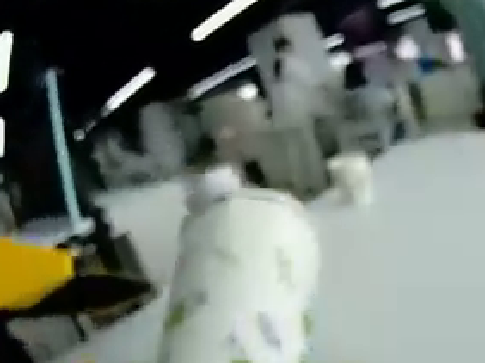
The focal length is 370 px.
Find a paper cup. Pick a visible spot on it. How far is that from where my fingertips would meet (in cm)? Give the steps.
Where the fingertips would meet: pixel (249, 357), depth ≈ 12.8 cm
Paper cup: pixel (233, 355), depth ≈ 10.0 cm
Ahead = object depth - fingertip depth = 10.0 - 12.8 = -2.8 cm
Right of the fingertips ≈ -0.7 cm
Down from the fingertips ≈ -1.3 cm
Distance = √(ahead² + right² + down²) = √((-2.8)² + (-0.7)² + (-1.3)²) = 3.2 cm
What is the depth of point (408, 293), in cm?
32.7
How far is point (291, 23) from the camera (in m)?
4.772
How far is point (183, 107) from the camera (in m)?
5.280
